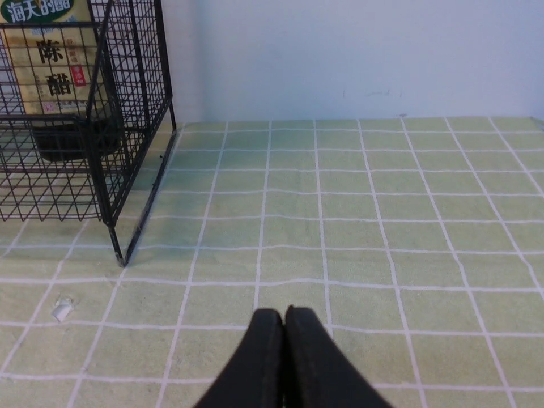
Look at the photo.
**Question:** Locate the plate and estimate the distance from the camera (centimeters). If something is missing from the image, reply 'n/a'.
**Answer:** n/a

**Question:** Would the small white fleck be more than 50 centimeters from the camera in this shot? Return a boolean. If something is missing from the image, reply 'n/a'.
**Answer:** False

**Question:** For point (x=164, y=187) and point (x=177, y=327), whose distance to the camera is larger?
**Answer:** Point (x=164, y=187).

